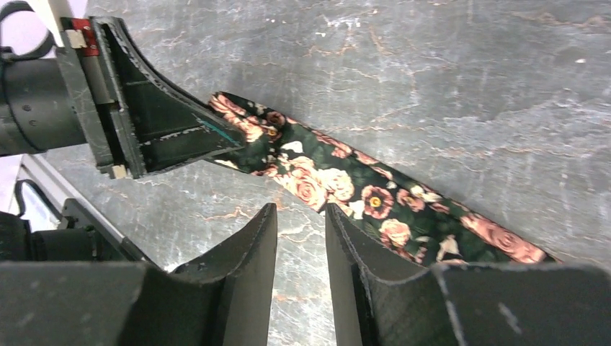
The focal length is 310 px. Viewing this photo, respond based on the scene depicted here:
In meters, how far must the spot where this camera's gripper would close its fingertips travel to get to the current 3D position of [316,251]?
0.12

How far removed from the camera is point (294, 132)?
0.26m

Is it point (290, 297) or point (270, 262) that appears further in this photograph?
point (290, 297)

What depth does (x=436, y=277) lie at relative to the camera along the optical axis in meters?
0.03

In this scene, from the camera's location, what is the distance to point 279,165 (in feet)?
0.88

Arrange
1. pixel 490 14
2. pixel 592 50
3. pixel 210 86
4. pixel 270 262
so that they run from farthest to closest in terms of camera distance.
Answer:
pixel 210 86, pixel 490 14, pixel 592 50, pixel 270 262

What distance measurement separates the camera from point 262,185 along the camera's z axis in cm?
28.7

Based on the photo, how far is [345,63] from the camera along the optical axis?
0.25 meters

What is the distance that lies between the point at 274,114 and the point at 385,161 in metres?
0.10

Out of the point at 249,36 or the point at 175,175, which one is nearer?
the point at 249,36

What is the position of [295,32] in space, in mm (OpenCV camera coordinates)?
(-7, -128, 281)

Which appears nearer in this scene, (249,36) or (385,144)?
(385,144)

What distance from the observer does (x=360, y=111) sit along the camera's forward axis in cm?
24.4

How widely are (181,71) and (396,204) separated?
0.29 m

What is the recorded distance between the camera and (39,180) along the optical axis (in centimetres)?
53.3

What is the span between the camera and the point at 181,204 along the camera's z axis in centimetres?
34.2

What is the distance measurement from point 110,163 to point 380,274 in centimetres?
19.3

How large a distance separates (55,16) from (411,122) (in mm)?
221

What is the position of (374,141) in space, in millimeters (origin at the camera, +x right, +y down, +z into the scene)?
(53, -25, 236)

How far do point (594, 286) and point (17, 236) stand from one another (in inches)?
17.76

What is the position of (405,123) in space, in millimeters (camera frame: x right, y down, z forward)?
(73, -36, 225)

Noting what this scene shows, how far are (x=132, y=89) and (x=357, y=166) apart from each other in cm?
16.0

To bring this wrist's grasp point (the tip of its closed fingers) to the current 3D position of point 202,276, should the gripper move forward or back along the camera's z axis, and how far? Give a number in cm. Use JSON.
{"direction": "back", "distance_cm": 8.3}

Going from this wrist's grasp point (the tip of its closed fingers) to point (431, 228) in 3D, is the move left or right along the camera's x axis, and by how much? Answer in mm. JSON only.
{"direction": "right", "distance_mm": 83}

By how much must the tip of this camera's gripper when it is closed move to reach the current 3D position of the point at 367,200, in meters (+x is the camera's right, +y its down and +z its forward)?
(0.047, 0.002, 0.074)

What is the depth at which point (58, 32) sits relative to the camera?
6.51 inches

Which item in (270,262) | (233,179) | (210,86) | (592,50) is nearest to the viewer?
(270,262)
